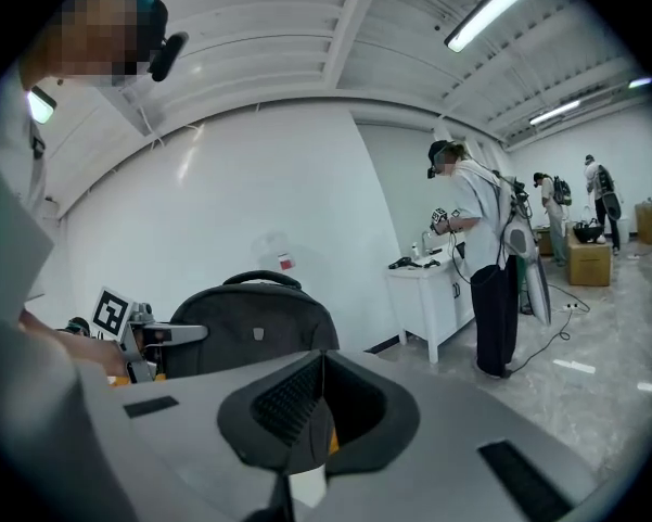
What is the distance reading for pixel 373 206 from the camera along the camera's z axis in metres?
1.474

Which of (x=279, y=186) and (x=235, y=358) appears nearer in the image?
(x=235, y=358)

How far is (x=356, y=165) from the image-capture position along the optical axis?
1451 millimetres

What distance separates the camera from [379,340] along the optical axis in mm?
1465

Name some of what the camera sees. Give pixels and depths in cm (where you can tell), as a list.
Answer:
- person (484,256)
- backpack (251,327): 24.8 cm

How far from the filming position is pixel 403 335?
4.765 feet

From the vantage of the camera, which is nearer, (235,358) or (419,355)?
(235,358)

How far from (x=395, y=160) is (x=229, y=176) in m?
1.798

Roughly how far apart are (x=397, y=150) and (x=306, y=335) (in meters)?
2.322

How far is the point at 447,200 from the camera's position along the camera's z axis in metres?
1.911

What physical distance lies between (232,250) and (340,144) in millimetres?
1376

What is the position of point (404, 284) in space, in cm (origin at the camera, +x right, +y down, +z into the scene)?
(63.4, 19.1, 125.0)

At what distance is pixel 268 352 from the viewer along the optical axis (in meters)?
0.246

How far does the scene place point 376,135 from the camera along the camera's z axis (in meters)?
1.705

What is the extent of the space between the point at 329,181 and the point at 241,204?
76.9 cm

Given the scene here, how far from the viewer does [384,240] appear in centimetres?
148.7

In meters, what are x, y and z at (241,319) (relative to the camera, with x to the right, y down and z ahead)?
(-0.141, 0.096, 0.246)

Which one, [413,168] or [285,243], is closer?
[285,243]
